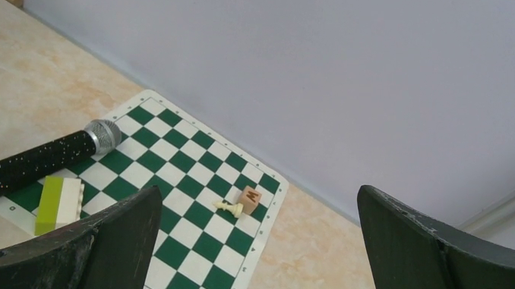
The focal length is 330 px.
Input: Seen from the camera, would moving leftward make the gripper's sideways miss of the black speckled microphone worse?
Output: no
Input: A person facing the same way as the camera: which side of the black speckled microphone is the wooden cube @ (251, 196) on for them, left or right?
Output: right
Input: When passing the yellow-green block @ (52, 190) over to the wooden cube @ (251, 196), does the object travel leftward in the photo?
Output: no
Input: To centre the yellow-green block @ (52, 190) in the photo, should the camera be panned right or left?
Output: left
